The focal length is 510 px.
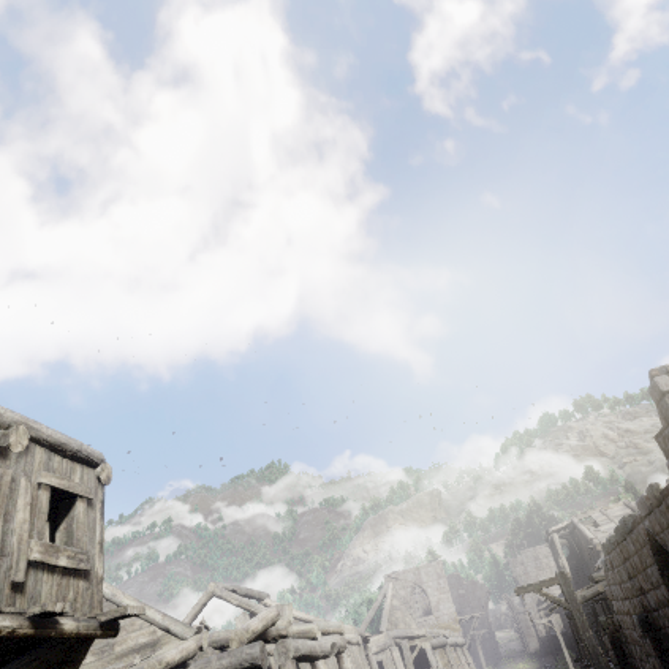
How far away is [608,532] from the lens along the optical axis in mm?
40154

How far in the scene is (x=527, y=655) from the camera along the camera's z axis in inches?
2599

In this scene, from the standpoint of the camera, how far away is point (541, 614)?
59.2 meters

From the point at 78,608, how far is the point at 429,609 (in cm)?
5431

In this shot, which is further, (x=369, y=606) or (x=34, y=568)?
(x=369, y=606)

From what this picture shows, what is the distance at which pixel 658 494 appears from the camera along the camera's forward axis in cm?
1102

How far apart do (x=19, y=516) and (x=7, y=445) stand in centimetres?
114

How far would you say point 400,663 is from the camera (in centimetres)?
3189

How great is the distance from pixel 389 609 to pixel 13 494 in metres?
32.1

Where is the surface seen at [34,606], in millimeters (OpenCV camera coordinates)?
(-4361, 3910, 8084)

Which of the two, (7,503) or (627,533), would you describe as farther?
(627,533)

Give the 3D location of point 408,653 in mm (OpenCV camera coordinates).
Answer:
(3690, 15121, 25915)

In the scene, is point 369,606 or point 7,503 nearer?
point 7,503

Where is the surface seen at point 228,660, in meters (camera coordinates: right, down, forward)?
(-2.39, 7.42, 12.70)

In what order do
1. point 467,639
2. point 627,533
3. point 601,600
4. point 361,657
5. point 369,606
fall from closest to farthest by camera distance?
point 627,533
point 361,657
point 601,600
point 467,639
point 369,606

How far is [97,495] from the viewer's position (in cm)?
1050

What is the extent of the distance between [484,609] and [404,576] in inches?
1008

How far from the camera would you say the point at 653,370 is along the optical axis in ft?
29.5

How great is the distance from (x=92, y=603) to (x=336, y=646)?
10.6 metres

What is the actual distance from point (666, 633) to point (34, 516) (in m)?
15.1

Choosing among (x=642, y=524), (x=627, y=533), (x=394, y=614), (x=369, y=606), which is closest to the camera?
(x=642, y=524)

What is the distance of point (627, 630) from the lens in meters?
17.3

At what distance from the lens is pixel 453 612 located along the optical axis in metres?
50.3
